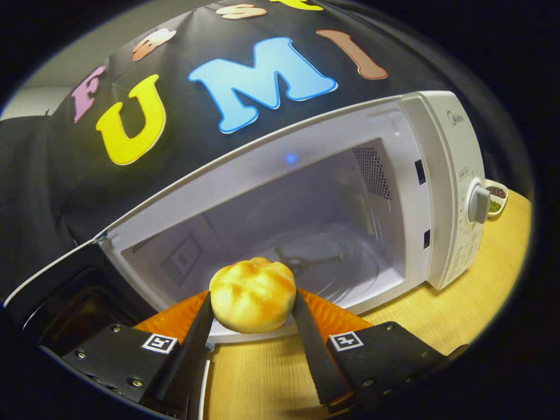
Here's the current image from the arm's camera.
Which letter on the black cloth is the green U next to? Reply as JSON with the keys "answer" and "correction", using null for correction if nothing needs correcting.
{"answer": "M", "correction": "The U is yellow, not green."}

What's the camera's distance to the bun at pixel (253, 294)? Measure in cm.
11.2 cm.

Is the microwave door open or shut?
Open

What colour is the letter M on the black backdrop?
Light blue

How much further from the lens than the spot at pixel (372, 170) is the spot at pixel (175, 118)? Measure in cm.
22.7 cm.

